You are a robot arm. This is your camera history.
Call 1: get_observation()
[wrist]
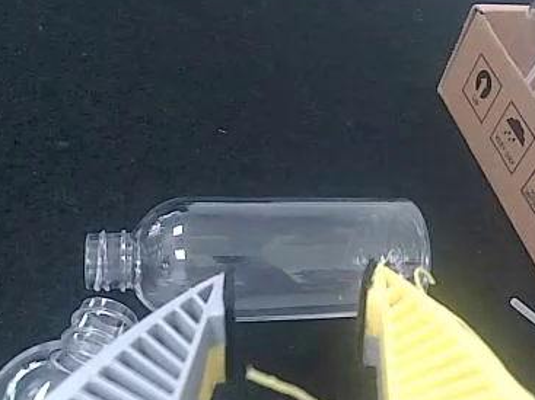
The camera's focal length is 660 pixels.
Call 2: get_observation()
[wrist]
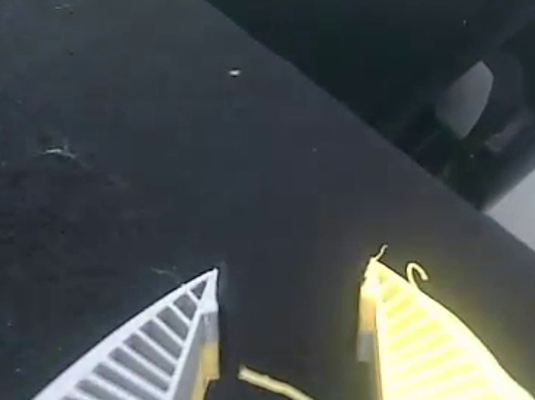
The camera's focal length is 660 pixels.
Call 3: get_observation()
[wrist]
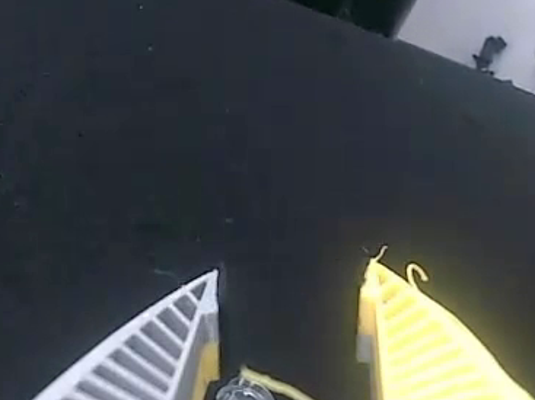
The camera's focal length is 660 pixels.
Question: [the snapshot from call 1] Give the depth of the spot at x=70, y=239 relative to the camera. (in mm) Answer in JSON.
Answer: {"answer_mm": 248}

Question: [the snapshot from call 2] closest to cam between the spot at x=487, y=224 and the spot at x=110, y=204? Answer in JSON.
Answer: {"answer": "spot at x=110, y=204"}

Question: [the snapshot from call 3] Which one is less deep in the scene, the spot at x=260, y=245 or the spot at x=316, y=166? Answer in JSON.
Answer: {"answer": "spot at x=260, y=245"}

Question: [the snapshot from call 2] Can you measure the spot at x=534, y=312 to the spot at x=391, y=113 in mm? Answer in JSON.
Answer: {"answer_mm": 454}

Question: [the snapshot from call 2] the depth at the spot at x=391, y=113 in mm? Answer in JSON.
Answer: {"answer_mm": 852}

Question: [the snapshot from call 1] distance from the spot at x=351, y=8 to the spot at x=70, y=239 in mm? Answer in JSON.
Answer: {"answer_mm": 226}

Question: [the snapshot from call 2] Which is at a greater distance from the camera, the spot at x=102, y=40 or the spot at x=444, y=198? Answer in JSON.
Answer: {"answer": "spot at x=444, y=198"}

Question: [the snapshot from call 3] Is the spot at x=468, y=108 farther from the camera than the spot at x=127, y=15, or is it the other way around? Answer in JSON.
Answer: {"answer": "spot at x=468, y=108"}

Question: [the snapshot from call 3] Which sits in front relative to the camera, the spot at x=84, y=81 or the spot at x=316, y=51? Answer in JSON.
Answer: {"answer": "spot at x=84, y=81"}

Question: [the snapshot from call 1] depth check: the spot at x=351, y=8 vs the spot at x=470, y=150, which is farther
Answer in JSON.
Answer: {"answer": "spot at x=351, y=8"}

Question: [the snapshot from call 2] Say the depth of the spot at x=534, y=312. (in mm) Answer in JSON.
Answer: {"answer_mm": 440}

